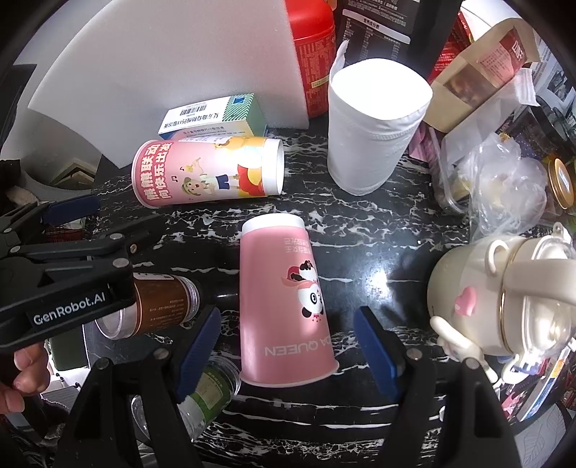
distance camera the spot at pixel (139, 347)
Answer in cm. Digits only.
26.3
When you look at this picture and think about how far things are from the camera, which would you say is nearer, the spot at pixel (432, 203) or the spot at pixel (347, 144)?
spot at pixel (347, 144)
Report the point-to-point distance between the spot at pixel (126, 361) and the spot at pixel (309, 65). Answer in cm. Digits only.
49.1
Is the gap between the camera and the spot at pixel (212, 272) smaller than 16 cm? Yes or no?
No.
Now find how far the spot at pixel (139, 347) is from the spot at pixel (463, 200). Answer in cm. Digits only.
46.2
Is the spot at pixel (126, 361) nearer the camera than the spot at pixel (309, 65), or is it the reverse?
spot at pixel (309, 65)
